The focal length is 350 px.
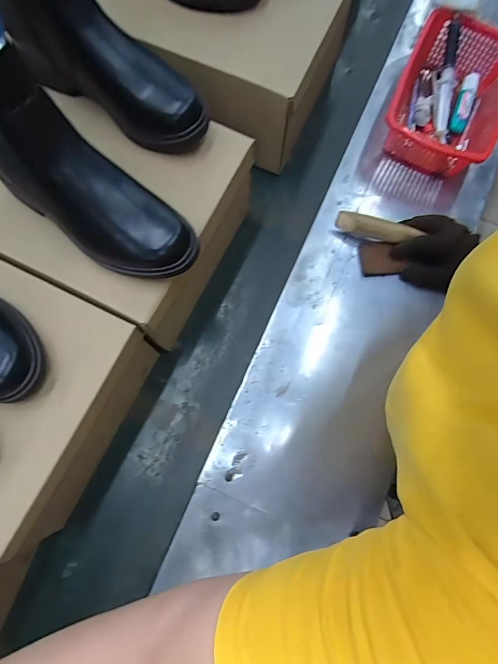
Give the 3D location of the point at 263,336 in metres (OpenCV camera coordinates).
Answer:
(0.020, 0.008, 0.484)

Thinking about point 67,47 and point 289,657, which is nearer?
point 289,657

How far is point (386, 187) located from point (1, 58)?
1.576 feet

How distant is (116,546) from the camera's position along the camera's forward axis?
0.431 metres

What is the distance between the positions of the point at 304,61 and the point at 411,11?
18.4cm

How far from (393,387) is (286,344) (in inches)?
7.22

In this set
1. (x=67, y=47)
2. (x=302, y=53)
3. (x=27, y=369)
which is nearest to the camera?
(x=27, y=369)

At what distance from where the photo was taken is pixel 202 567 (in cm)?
39.8

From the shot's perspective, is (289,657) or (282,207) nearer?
(289,657)

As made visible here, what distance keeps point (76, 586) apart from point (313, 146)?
0.715 m

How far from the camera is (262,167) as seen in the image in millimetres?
547

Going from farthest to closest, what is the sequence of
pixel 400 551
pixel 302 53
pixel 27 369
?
pixel 302 53, pixel 27 369, pixel 400 551

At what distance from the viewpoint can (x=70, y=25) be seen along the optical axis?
0.341m

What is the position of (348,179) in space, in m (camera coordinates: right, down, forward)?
(0.150, -0.227, 0.542)

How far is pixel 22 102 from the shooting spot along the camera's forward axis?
10.90 inches

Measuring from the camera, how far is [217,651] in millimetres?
168

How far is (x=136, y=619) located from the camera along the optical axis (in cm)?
22.8

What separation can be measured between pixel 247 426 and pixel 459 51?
2.128 ft

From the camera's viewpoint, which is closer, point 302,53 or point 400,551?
point 400,551

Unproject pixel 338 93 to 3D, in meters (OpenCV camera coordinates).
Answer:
(0.153, -0.405, 0.627)

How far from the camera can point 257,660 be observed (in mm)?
158

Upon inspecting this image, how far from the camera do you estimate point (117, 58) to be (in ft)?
1.180

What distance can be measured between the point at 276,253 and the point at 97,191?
0.266 metres
